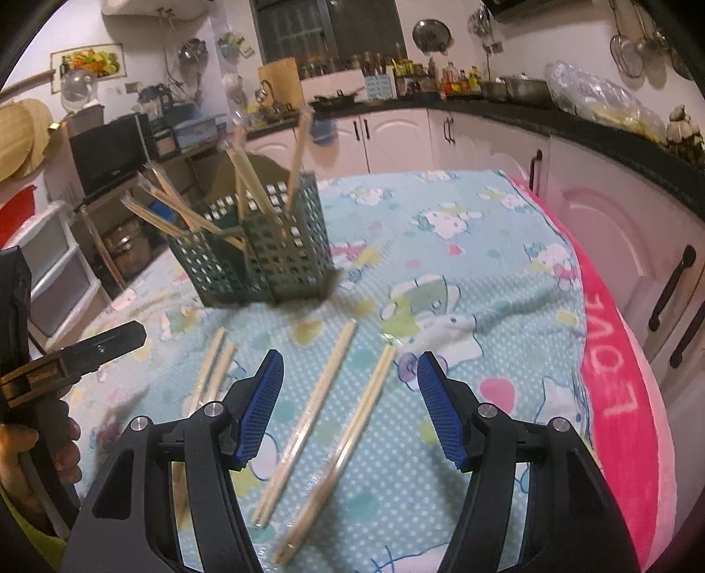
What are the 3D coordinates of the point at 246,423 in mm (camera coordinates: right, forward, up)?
(-32, 72, -41)

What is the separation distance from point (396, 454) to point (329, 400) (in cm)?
6.7

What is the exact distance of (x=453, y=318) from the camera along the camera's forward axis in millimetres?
227

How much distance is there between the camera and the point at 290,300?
295 millimetres

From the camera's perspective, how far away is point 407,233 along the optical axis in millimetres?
366

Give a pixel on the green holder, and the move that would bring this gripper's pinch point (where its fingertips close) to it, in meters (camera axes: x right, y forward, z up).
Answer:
(260, 247), offset (-0.091, 0.127, 0.078)

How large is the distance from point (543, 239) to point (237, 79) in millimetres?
2180

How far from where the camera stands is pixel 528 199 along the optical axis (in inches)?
15.59

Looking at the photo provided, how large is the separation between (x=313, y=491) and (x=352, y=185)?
0.57m

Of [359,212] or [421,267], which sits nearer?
[421,267]

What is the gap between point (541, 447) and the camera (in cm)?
5.6

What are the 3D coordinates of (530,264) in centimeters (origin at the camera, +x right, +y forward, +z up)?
(21.0, 26.5, 2.9)

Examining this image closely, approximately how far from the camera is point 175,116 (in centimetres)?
100.4

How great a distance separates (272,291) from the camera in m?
0.29

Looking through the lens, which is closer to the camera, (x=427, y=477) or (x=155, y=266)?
(x=427, y=477)

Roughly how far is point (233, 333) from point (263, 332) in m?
0.04

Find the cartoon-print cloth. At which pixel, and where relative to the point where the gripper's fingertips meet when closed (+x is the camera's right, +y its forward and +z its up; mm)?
[507,282], offset (159, 113, 44)

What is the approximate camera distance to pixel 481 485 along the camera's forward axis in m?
0.05

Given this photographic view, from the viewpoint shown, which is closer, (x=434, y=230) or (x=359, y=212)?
(x=434, y=230)
